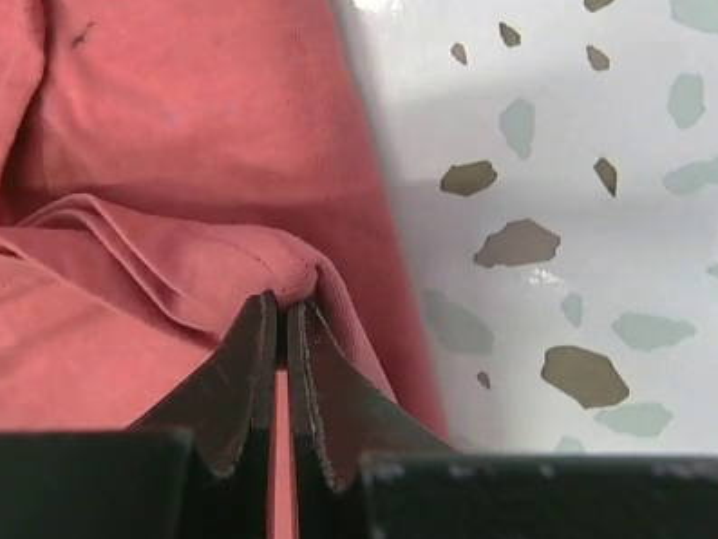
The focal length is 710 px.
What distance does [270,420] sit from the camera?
0.282 feet

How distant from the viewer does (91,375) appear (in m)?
0.212

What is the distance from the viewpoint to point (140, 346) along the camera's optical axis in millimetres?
200

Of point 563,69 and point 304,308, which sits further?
point 563,69

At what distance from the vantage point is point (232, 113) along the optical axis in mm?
178

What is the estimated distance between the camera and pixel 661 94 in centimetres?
15.7

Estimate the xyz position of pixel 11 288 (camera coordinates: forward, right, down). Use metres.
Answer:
(0.203, -0.103, 0.006)

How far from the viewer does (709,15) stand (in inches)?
5.84

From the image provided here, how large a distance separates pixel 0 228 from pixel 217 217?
0.061 meters

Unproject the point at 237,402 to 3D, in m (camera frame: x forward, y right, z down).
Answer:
(0.088, -0.015, 0.016)

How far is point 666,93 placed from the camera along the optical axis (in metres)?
0.157

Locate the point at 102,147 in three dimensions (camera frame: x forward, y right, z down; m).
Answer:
(0.194, -0.073, -0.035)

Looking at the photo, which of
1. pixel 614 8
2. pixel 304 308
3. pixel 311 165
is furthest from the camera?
pixel 311 165

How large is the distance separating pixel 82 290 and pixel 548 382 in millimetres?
124

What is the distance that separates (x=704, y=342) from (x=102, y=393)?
0.165m

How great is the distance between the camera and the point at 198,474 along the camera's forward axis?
4.0cm

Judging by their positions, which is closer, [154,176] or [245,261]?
[245,261]

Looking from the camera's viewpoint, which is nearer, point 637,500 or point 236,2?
point 637,500

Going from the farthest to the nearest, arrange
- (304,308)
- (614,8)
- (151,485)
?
(614,8), (304,308), (151,485)

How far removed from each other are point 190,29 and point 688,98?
4.57 inches

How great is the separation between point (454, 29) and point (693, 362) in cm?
9.7

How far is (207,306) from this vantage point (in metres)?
0.168

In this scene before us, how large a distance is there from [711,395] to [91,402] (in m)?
0.171
